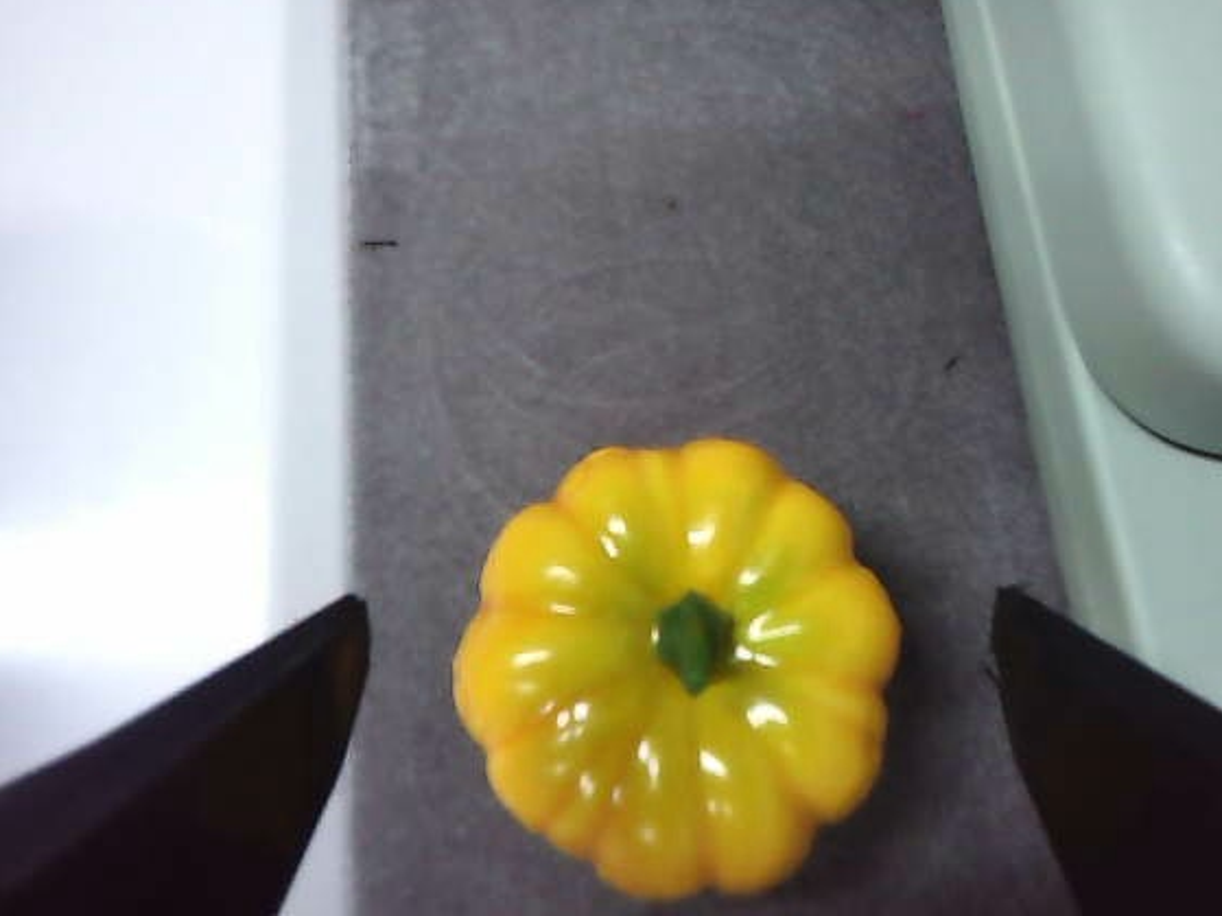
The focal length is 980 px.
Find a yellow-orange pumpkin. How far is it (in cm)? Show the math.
Pixel: (678, 665)
Edge pixels: (526, 825), (833, 508)
Apparent size = √((833 - 526)² + (825 - 508)²) = 441 px
Actual size ≈ 7.3 cm
Depth = focal length · actual size / apparent size = 980 · 7.3 / 441 = 16.2 cm
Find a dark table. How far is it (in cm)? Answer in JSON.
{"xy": [663, 195], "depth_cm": 24.8}
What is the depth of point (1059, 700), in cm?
10.2
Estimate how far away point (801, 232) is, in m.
0.244
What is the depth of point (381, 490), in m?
0.226
